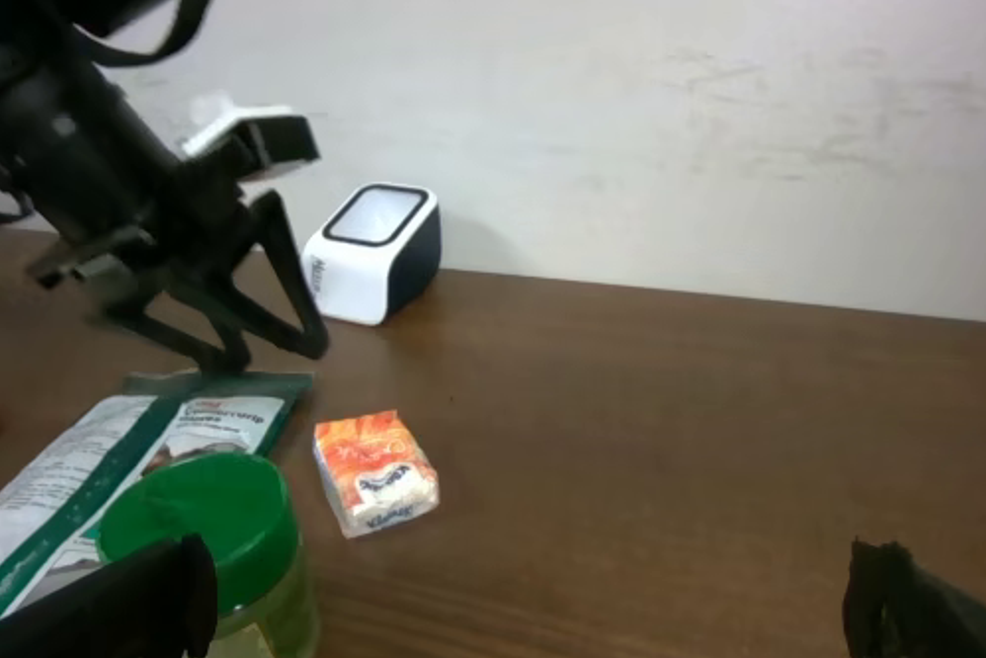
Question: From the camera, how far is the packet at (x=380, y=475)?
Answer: roughly 33.8 centimeters

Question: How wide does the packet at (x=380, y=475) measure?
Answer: roughly 5.3 centimeters

